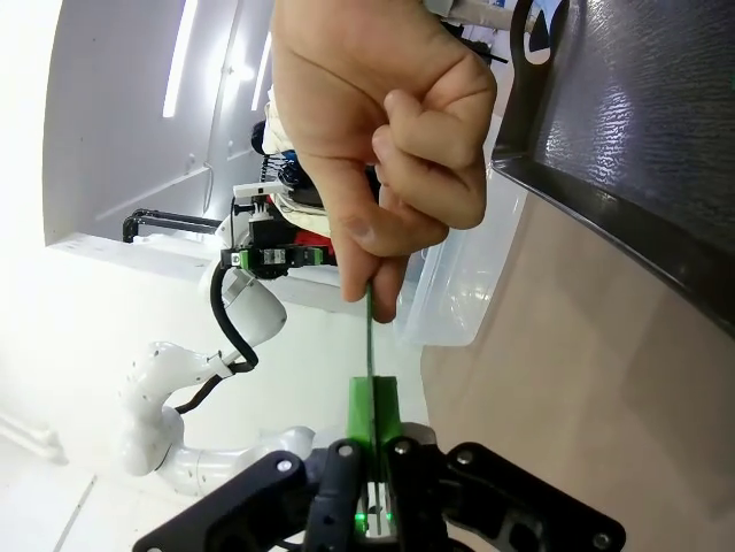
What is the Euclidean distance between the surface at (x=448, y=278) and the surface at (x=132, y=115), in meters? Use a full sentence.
A straight line from the surface at (x=448, y=278) to the surface at (x=132, y=115) would be 2.688 m long.

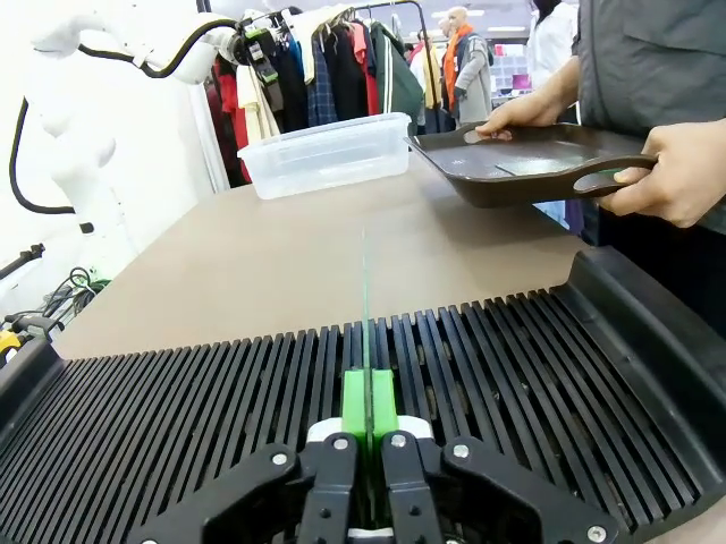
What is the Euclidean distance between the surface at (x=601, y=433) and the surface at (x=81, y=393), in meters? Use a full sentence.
A straight line from the surface at (x=601, y=433) to the surface at (x=81, y=393) would be 0.323 m long.

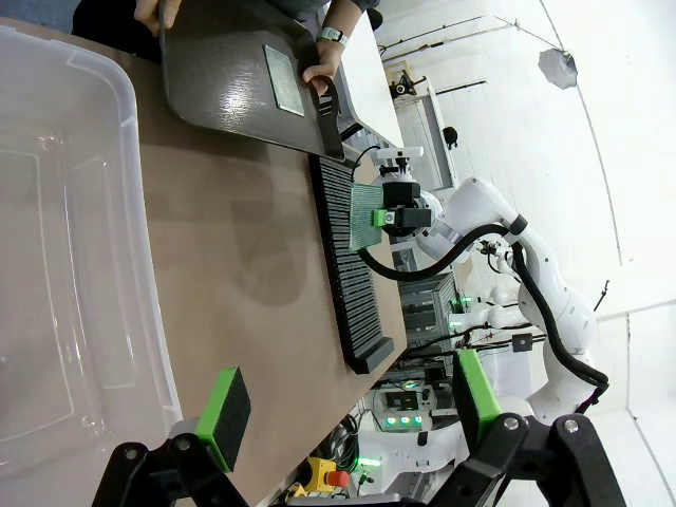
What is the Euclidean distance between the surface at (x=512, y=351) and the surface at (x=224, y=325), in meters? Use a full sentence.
A straight line from the surface at (x=512, y=351) to the surface at (x=224, y=325) would be 2.316 m long.

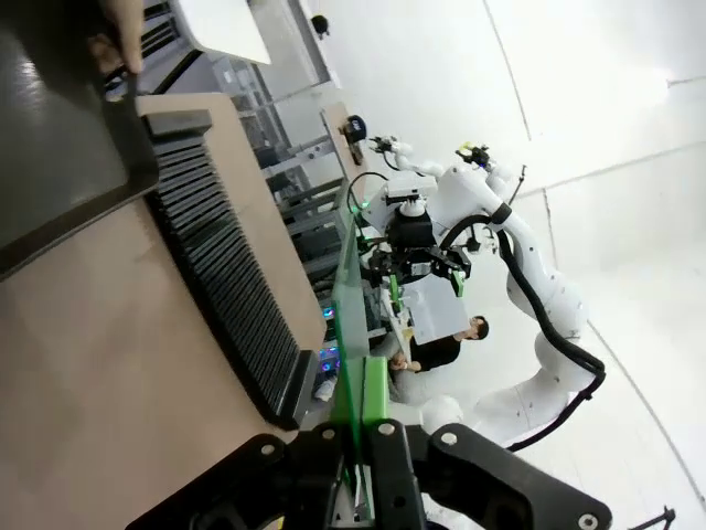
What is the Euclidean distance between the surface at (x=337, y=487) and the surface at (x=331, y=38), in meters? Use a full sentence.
A straight line from the surface at (x=337, y=487) to the surface at (x=331, y=38) would be 3.722 m long.

